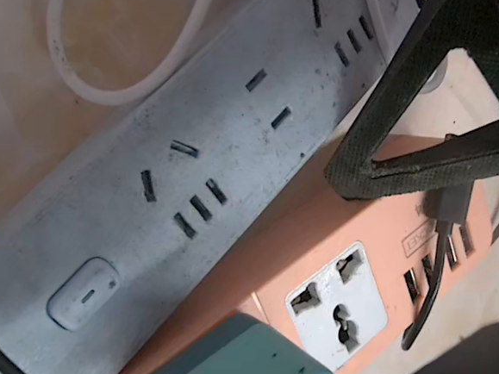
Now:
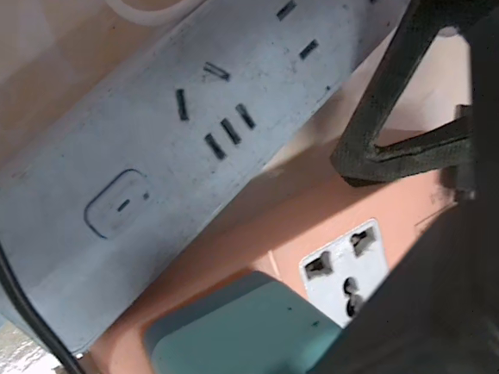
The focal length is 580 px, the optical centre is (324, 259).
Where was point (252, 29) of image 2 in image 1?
[221, 102]
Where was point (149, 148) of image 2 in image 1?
[114, 234]
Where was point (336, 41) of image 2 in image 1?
[310, 107]
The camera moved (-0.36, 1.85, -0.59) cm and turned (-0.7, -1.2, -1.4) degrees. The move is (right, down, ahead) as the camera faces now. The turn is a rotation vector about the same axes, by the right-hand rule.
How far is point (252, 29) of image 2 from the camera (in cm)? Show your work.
Match in image 1: (221, 102)
Lens distortion: small, but non-square pixels can throw off triangulation
Estimated depth ≈ 16.7 cm
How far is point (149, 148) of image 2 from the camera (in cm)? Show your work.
Match in image 1: (114, 234)
Lens distortion: small, but non-square pixels can throw off triangulation
Estimated depth ≈ 15.6 cm
